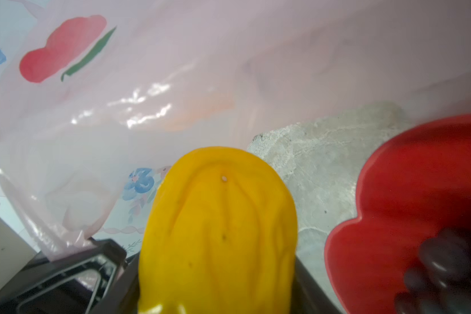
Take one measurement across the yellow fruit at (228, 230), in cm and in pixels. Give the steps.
True size: about 5.6 cm
Endpoints: (145, 230), (297, 230)
Apparent size = 297 - 145 = 152 px
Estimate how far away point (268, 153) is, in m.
0.257
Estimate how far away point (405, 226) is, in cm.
12.4
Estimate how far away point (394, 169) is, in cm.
10.9
